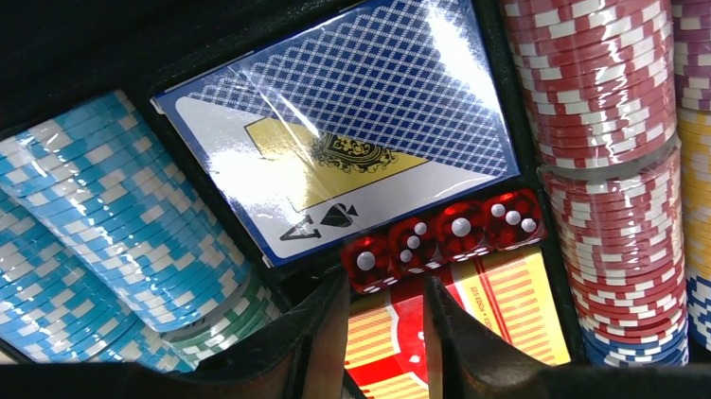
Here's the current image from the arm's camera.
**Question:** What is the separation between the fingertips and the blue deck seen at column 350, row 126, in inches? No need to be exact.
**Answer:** 2 in.

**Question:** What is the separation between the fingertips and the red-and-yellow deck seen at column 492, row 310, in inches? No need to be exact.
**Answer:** 2 in.

